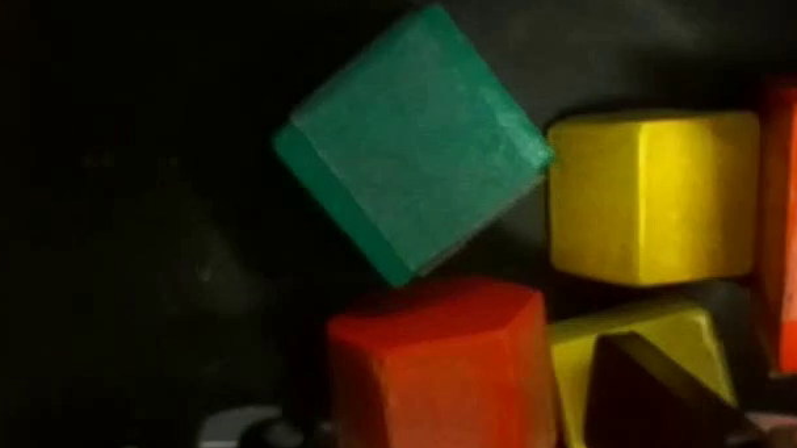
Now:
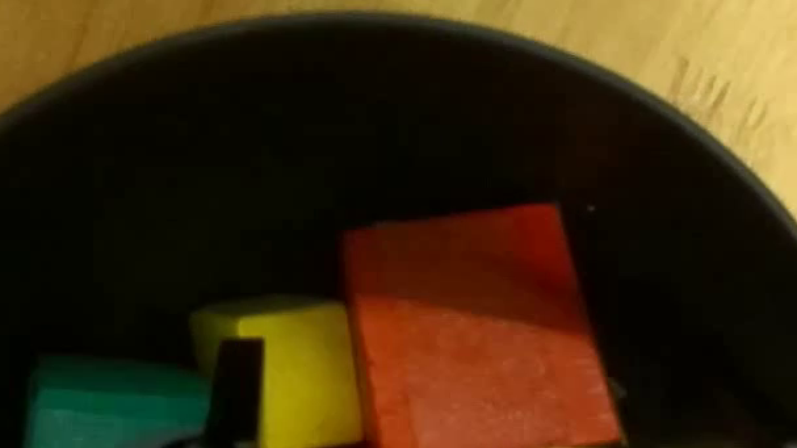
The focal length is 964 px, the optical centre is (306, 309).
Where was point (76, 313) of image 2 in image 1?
[322, 14]
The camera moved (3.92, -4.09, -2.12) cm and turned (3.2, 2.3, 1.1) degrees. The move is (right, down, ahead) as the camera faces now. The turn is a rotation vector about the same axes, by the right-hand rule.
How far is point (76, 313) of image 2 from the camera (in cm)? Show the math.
Match in image 1: (322, 14)
Lens distortion: small
Without the rotation = (322, 14) rotated by (-3.2, -2.3, -1.1) degrees = (278, 72)
Shift in y = 72 - 313 = -241 px
Pixels from centre = 72 - 309 = -237 px
Depth = (focal length · move down - pixels from centre · move ahead) / shift = (964 · (-4.09) - (-237) · (-2.12)) / (-241) = (-3942.76 - 502.44) / (-241) = -4445.2 / (-241) = 18.4 cm
